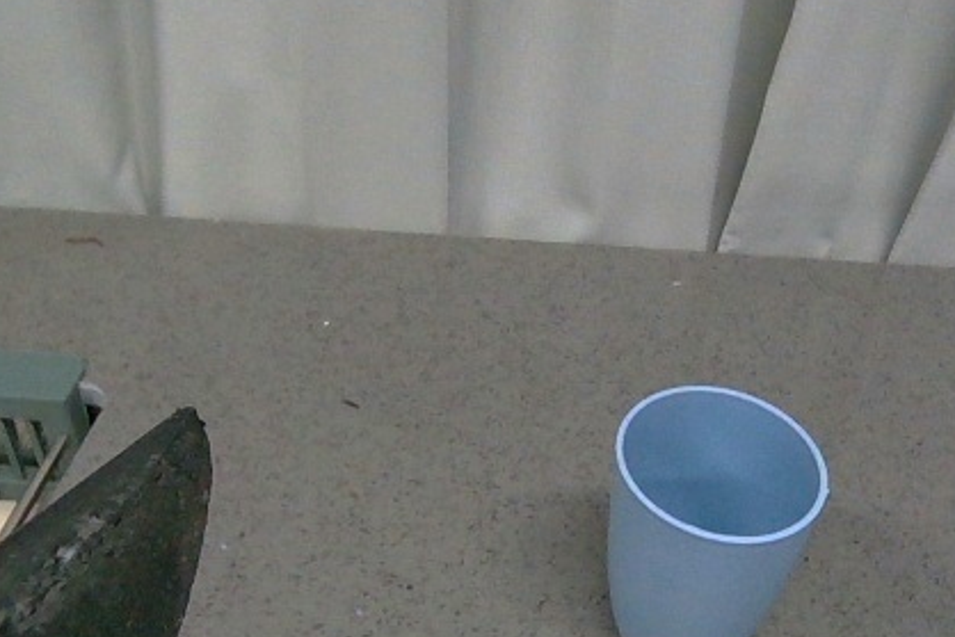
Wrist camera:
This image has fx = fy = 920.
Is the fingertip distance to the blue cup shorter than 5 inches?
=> No
